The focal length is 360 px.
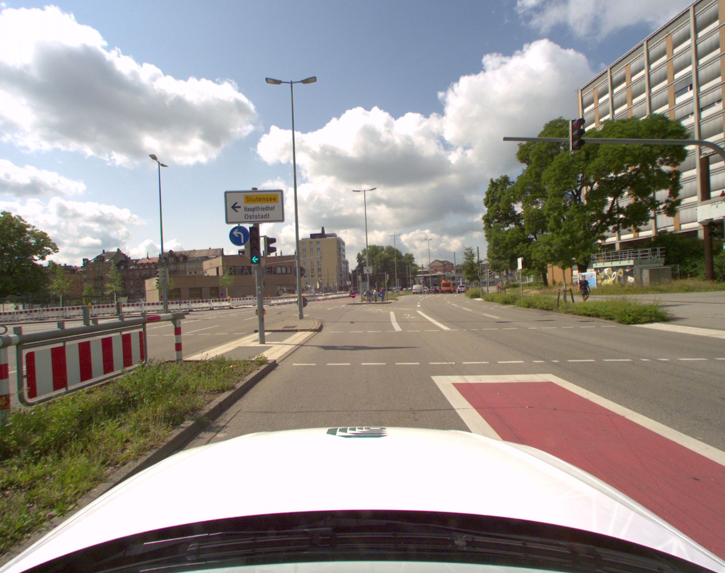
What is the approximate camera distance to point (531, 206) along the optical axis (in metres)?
42.4

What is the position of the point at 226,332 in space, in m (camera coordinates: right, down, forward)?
(-5.48, 1.82, 14.36)

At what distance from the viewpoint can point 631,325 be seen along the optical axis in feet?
43.0

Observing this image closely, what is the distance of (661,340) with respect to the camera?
975cm

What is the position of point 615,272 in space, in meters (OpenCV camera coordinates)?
(22.02, -1.19, 32.44)

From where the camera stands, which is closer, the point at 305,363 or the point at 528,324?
the point at 305,363

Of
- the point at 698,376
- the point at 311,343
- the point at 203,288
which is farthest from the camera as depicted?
the point at 203,288

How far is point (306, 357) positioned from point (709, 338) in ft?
34.6

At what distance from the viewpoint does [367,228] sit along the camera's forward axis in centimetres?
3956

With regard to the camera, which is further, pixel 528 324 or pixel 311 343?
pixel 528 324

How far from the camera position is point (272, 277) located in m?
61.1

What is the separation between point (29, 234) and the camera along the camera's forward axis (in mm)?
72761

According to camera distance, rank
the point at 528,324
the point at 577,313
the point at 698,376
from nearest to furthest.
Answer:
the point at 698,376 → the point at 528,324 → the point at 577,313

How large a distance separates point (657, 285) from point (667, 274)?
326 cm

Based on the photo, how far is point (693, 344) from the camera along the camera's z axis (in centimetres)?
889

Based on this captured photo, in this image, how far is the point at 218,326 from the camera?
16915mm

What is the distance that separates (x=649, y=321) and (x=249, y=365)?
14.1 meters

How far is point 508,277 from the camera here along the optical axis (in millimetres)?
66542

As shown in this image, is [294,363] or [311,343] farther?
[311,343]

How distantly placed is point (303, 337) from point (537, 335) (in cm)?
732

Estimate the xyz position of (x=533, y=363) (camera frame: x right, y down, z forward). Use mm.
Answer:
(3325, 1496, 7217)

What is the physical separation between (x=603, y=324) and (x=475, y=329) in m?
4.82

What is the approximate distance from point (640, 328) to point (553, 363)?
7497mm
